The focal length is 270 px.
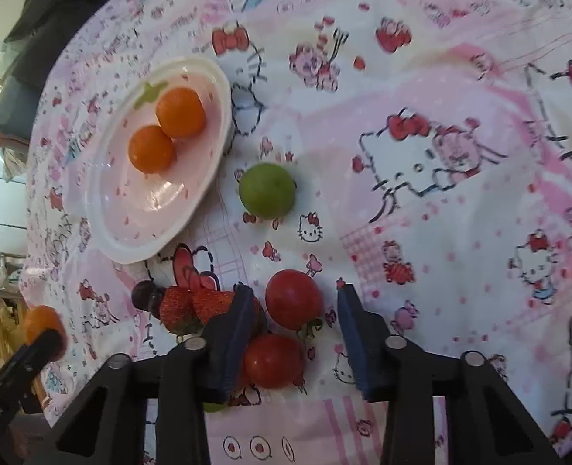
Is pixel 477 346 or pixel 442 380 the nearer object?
pixel 442 380

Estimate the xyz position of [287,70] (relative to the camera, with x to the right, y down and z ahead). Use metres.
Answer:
(0.000, -0.119, 0.173)

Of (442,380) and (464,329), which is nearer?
(442,380)

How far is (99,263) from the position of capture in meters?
0.226

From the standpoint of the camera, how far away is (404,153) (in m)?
0.123

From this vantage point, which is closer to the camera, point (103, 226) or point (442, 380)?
point (442, 380)

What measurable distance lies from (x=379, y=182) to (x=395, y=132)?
0.030m

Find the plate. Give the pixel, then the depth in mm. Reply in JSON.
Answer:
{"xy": [110, 235], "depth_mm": 217}

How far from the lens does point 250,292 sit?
11.6cm

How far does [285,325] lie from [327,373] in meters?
0.035

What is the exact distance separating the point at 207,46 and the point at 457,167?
235 mm

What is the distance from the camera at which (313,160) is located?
0.489 ft

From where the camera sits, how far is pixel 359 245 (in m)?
0.131

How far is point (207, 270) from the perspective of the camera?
176 mm

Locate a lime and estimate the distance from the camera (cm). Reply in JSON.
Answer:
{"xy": [267, 191], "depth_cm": 14.7}

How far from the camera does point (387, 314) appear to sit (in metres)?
0.119

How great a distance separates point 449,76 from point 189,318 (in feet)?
0.717

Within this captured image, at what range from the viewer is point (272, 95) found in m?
0.178

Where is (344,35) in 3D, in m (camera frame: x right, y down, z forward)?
(0.040, -0.138, 0.148)
